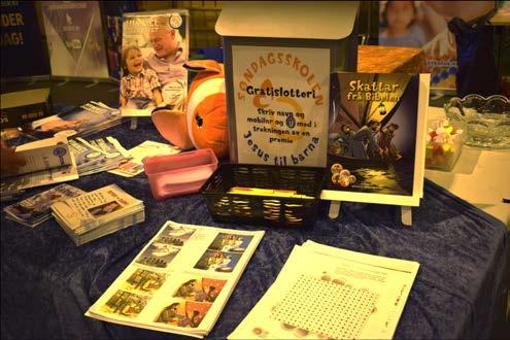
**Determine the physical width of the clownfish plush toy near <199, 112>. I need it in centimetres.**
roughly 18.3 cm

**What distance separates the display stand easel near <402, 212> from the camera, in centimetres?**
About 191.2 cm.

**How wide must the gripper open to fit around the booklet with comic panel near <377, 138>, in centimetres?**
roughly 21.2 cm

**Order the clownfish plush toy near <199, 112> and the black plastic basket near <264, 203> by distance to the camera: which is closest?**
The black plastic basket is closer.

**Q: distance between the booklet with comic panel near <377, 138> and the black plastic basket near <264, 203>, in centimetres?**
Best guess: 29.2 cm.

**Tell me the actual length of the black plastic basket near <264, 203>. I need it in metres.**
0.266 m.

